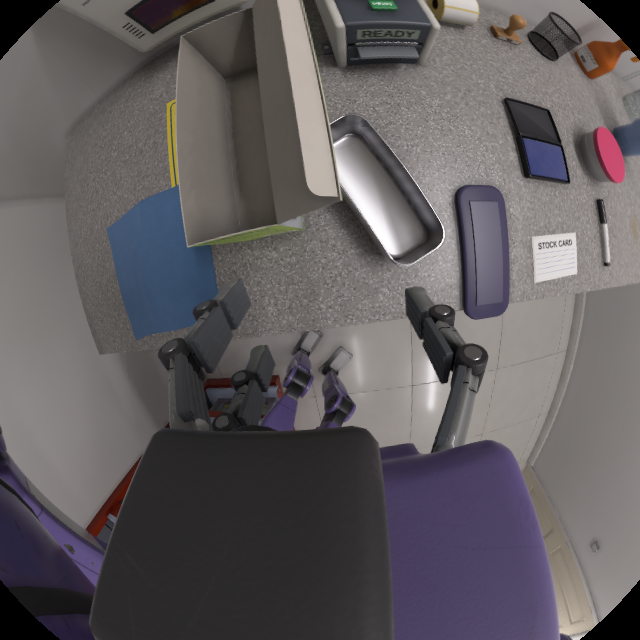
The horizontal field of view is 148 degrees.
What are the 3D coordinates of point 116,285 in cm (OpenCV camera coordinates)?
(-41.2, -7.0, 38.1)

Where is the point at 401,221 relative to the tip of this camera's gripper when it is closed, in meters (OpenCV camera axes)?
(0.101, -0.132, 0.145)

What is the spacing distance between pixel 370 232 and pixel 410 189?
7.5 centimetres

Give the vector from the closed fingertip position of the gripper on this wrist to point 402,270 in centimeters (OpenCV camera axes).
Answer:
(10.6, -7.0, 16.9)

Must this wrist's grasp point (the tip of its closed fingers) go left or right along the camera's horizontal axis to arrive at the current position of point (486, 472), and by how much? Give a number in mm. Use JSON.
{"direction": "right", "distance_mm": 22}

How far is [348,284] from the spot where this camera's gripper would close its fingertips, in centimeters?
19.4

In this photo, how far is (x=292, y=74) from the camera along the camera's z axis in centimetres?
8.3

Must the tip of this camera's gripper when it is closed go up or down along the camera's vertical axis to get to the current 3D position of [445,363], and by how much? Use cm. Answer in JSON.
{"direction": "down", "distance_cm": 1.7}

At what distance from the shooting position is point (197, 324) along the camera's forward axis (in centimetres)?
10.8

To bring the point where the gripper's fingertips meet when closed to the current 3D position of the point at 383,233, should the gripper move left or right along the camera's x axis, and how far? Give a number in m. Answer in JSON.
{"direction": "right", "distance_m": 0.077}

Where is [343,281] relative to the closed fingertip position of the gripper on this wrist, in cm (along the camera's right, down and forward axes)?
(2.6, -5.5, 18.3)

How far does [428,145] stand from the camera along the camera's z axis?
0.260m

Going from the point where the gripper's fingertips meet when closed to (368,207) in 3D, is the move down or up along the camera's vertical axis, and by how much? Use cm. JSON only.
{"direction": "up", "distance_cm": 14.9}

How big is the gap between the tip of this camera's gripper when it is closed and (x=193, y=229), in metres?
0.171

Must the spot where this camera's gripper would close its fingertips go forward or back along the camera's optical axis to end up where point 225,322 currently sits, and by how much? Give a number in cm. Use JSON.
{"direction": "back", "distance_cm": 2.9}

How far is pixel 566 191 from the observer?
0.234 metres

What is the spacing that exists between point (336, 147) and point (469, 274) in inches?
9.86

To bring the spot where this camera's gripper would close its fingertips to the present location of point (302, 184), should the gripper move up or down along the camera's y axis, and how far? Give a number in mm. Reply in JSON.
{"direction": "up", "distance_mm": 86}

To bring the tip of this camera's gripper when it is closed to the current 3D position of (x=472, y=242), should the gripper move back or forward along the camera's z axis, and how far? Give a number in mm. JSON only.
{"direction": "forward", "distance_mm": 130}

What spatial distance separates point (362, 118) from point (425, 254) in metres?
0.175
